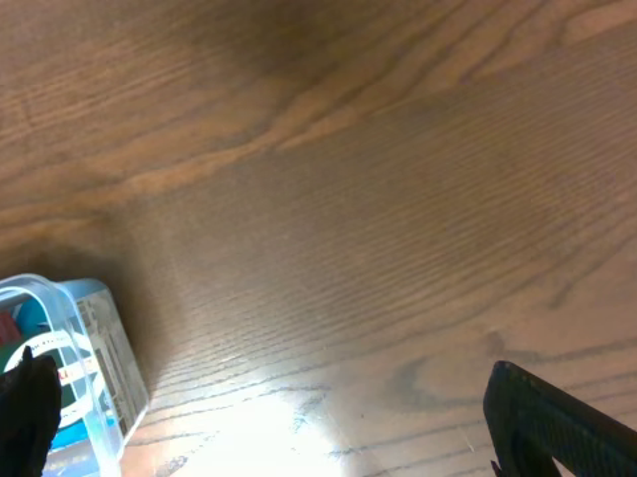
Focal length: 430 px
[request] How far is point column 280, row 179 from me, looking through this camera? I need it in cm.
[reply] 31.7
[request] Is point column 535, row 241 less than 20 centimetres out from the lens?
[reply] No
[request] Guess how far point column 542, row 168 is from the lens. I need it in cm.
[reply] 33.1
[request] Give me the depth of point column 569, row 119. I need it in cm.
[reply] 33.1
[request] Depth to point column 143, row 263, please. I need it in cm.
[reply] 31.1
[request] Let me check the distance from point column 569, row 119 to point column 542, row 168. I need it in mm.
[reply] 41
